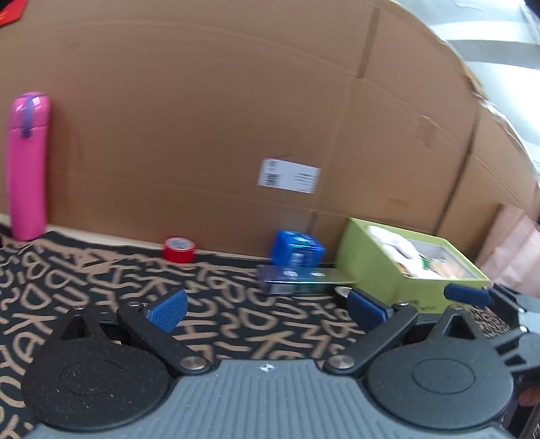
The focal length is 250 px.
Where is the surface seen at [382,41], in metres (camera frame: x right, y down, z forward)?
(0.175, -0.280, 0.265)

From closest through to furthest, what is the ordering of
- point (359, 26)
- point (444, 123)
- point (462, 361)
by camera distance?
1. point (462, 361)
2. point (359, 26)
3. point (444, 123)

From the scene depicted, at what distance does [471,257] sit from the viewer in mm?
566

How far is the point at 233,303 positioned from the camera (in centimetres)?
28.1

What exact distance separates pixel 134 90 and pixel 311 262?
1.099 feet

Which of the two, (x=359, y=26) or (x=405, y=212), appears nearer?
(x=359, y=26)

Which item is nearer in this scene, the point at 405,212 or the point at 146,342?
the point at 146,342

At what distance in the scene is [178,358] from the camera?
0.061 metres

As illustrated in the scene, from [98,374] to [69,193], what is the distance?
344 millimetres

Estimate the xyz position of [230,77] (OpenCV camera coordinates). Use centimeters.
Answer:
(-4.3, -18.5, 26.5)

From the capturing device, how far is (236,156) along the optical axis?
316 millimetres

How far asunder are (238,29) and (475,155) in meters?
0.537

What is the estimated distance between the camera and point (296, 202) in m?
0.366

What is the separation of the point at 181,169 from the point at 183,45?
0.164 meters

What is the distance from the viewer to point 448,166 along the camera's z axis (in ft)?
1.338

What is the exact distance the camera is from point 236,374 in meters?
0.056

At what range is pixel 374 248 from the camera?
1.082 feet

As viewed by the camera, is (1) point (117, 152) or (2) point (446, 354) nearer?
(2) point (446, 354)

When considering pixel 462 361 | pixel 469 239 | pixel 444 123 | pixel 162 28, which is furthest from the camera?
pixel 469 239

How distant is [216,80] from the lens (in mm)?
263

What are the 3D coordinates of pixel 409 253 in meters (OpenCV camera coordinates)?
(0.228, 0.039, 0.349)

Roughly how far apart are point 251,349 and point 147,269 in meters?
0.156

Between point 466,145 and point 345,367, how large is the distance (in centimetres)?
57.8
